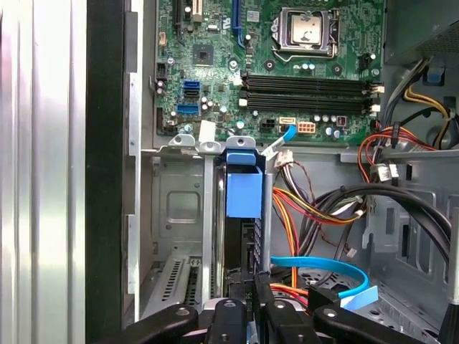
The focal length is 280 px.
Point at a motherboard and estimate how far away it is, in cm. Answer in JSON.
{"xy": [254, 67], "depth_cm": 31.0}
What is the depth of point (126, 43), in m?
0.15
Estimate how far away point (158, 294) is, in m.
0.23
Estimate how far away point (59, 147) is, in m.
0.32
